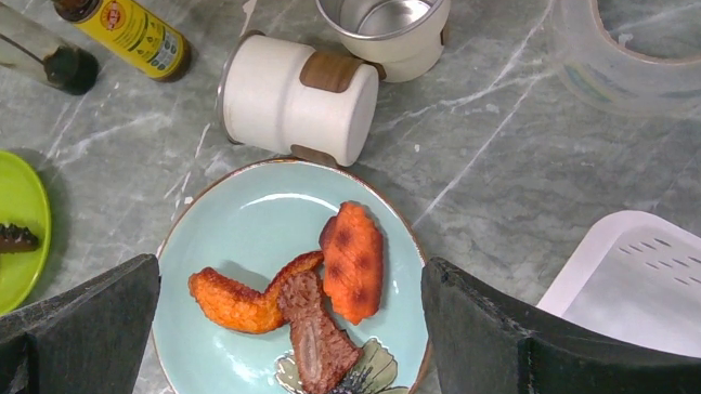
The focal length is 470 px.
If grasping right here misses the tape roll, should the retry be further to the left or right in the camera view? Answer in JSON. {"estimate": "right"}
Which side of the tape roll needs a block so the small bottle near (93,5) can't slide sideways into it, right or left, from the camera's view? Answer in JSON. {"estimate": "left"}
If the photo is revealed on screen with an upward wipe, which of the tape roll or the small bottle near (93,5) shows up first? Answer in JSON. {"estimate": "the tape roll"}
